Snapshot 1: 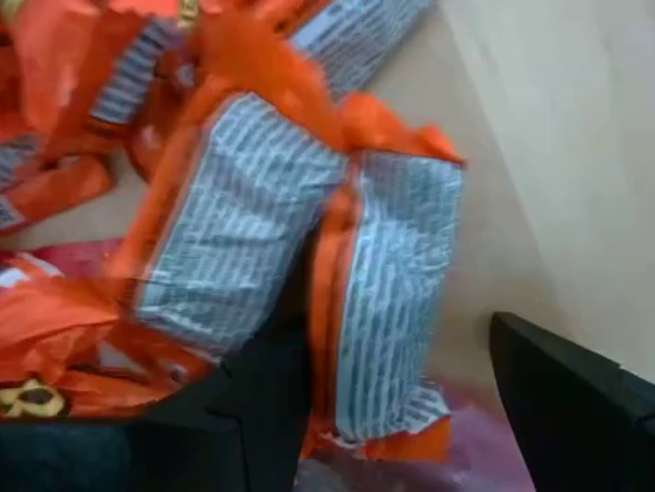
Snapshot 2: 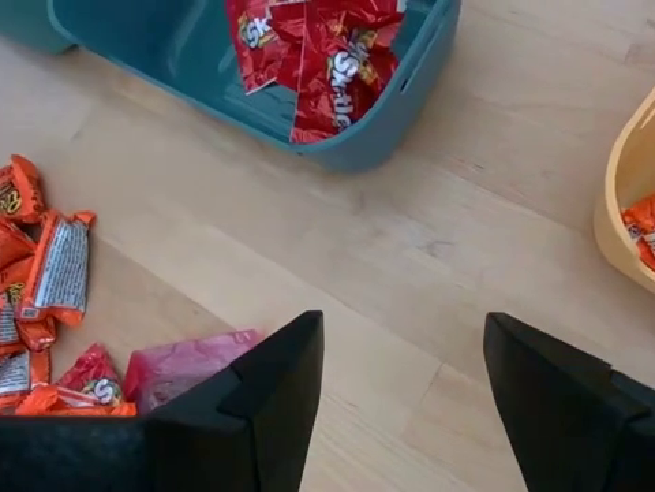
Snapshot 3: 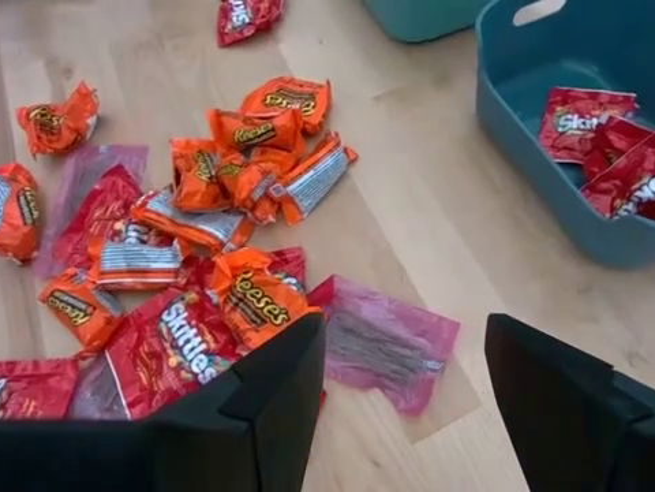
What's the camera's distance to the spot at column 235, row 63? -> Around 40.5 centimetres.
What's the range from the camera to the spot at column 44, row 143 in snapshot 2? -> Around 34.4 centimetres.
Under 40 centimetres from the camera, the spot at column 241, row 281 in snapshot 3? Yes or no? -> Yes.
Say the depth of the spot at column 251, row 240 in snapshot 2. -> Around 27.8 centimetres.
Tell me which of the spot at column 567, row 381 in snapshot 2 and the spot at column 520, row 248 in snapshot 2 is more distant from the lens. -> The spot at column 520, row 248 in snapshot 2.
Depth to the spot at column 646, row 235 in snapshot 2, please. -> Around 19.1 centimetres.
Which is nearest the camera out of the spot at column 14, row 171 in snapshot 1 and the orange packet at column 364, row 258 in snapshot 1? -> The orange packet at column 364, row 258 in snapshot 1.
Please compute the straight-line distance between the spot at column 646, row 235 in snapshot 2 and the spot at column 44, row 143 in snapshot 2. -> Around 39.4 centimetres.
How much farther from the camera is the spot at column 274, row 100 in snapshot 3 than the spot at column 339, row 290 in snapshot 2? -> 10.6 centimetres.
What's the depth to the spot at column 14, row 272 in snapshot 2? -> Around 31.3 centimetres.
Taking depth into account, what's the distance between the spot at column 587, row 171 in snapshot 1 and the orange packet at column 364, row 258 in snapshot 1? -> Around 6.3 centimetres.
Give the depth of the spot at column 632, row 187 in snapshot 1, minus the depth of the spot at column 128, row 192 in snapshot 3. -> -23.6 centimetres.
